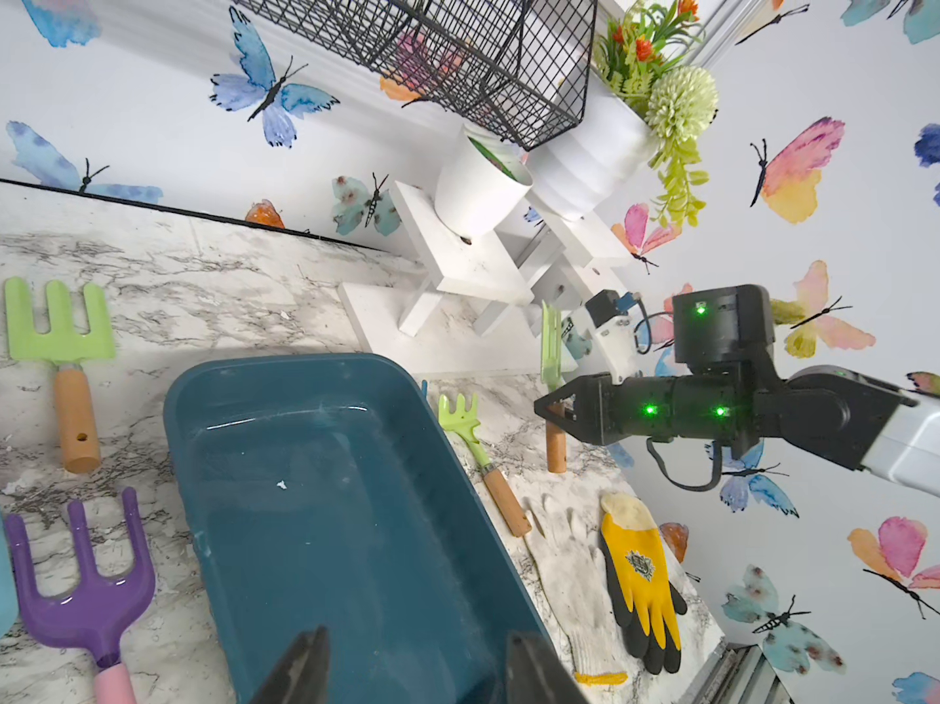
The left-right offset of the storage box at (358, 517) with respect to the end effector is 2 in left.
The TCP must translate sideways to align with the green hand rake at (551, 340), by 6 in right.
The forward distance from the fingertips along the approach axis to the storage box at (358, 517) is 11 in.
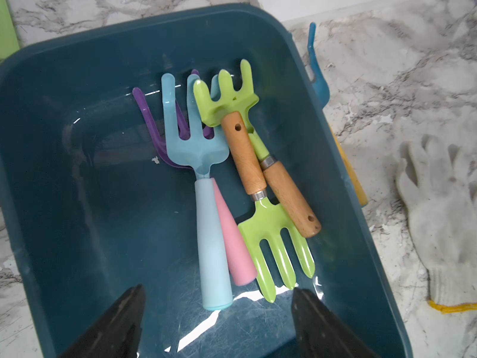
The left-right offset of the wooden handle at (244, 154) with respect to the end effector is 1 in right.
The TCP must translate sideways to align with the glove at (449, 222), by 12 in right.
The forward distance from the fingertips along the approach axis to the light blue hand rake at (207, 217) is 3 in.
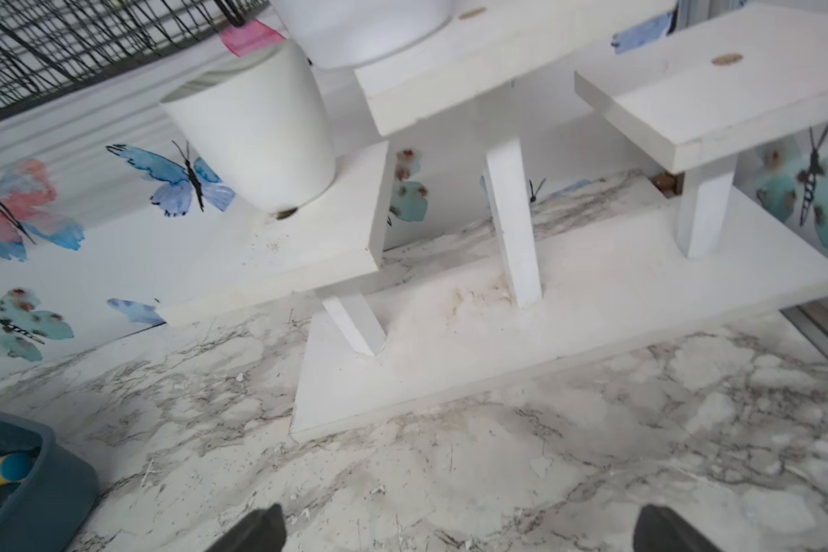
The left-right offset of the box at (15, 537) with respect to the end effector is 14 in left.
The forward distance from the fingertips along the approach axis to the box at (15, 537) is 5 in.
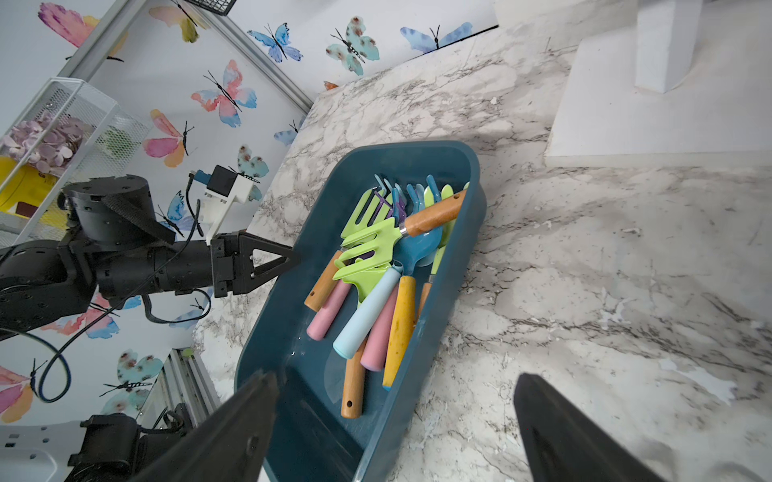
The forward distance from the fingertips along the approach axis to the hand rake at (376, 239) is 9 in.
